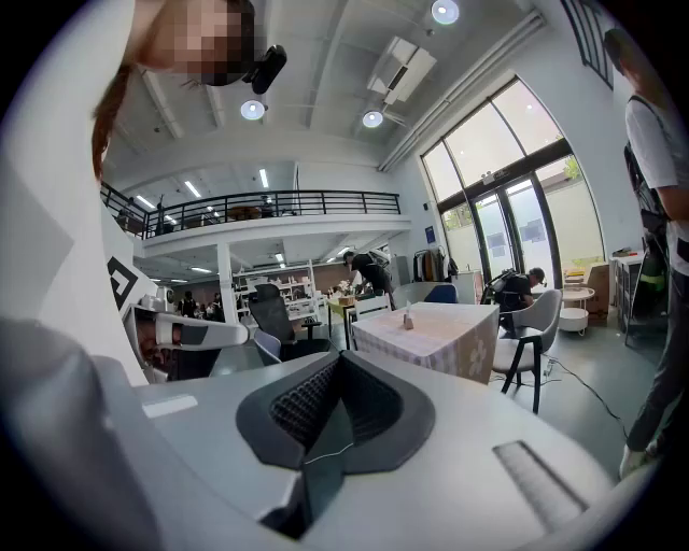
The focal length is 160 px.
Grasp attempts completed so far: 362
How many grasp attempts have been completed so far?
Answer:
So far, 362 grasp attempts have been completed.
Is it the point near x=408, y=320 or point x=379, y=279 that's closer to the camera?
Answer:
The point near x=408, y=320 is closest.
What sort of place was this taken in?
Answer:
A large indoor workspace with a mezzanine
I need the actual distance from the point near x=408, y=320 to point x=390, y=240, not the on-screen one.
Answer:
approx 557cm
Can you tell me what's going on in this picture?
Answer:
A fisheye view past a dark gripper shows several people in a bright, high-ceilinged room with tables, chairs, tall glass doors and a railed upper level.
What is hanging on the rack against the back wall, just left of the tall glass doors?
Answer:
Clothes
